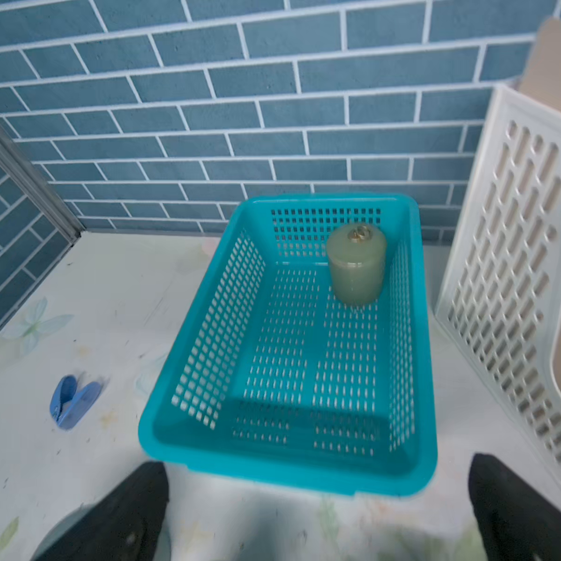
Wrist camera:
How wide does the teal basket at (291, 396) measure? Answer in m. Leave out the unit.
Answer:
0.267
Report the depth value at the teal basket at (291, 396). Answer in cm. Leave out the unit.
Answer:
40.7
